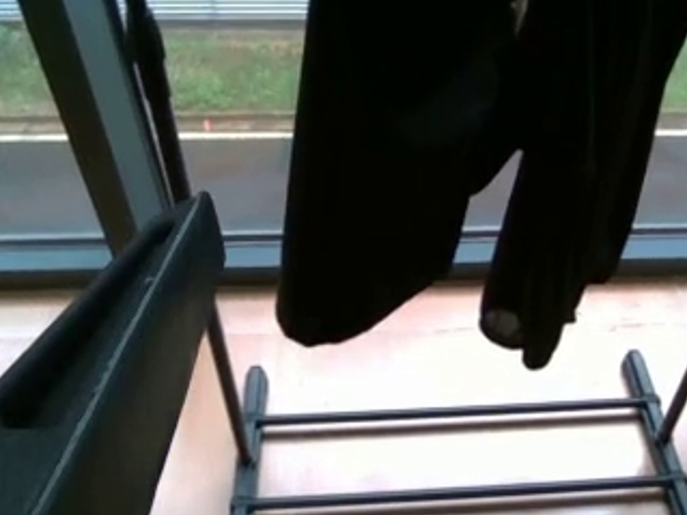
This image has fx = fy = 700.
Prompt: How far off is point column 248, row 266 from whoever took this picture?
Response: About 5.2 ft.

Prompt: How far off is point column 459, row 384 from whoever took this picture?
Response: About 4.5 ft.

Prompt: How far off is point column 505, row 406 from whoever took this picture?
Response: About 4.2 ft.

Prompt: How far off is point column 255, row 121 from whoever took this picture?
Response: About 4.7 ft.

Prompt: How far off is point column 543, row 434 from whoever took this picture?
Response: About 4.1 ft.

